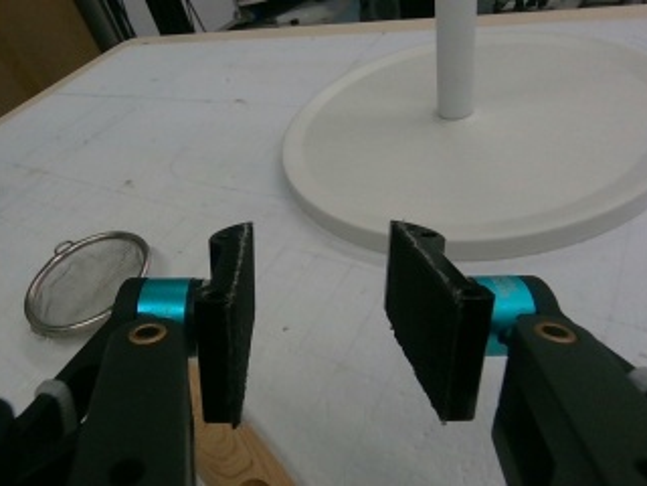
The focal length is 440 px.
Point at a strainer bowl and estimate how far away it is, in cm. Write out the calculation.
Position in the image: (85, 278)
Edge pixels: (39, 331), (125, 232)
Apparent span = √((125 − 39)² + (331 − 232)²) = 131 px
True span ≈ 7.1 cm
Depth = focal length × true span ÷ apparent span = 440 × 7.1 ÷ 131 = 23.8 cm
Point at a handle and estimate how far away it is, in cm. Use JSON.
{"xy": [237, 456], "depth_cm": 14.8}
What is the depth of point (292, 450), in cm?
15.3
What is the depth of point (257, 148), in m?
0.308
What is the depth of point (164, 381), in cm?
5.9
